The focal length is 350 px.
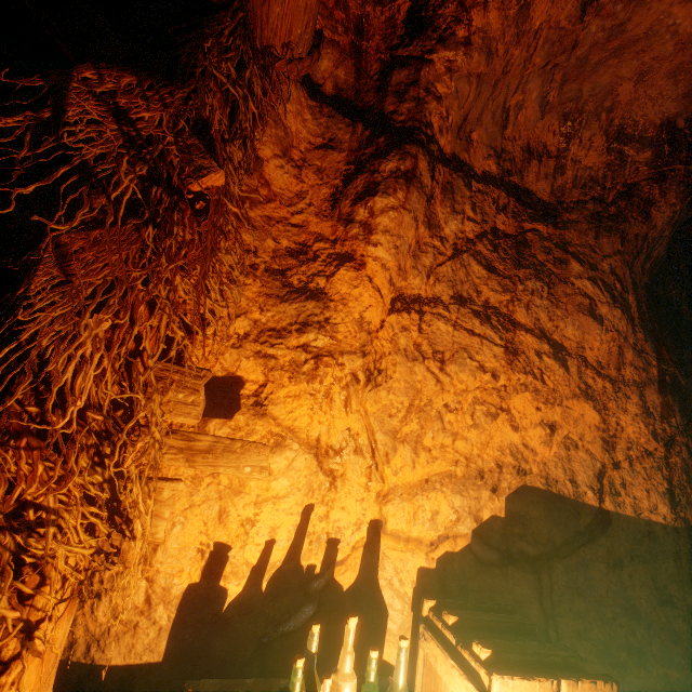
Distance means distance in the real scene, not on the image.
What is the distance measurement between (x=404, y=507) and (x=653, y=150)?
3.21m

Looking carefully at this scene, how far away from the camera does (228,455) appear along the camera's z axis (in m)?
1.58

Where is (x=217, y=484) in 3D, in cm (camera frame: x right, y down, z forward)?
(-69, 75, 186)

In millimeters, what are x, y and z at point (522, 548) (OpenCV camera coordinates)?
(1213, 1392, 2375)

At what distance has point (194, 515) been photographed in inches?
71.5

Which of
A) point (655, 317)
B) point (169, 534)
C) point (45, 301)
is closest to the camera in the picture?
point (45, 301)

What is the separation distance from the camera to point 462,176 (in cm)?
241

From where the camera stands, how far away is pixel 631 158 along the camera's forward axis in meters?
2.66

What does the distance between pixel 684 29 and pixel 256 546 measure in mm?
3961

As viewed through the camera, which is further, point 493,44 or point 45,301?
point 493,44

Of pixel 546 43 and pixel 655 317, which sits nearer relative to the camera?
pixel 546 43

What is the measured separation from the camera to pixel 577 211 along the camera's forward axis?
2.76 meters

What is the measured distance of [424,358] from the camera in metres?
2.34

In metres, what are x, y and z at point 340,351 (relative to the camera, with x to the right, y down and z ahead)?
(-0.03, 0.03, 1.94)

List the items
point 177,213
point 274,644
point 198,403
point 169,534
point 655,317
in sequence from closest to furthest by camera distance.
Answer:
point 177,213, point 198,403, point 169,534, point 274,644, point 655,317

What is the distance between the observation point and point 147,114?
127cm

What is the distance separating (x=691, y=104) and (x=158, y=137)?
11.3 ft

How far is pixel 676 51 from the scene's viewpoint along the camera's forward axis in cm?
222

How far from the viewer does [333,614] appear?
2.14 m

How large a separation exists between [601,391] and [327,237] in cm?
237

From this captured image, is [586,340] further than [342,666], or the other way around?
[586,340]

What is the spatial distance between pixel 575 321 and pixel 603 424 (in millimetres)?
808

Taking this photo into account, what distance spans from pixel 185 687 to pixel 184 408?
1272mm
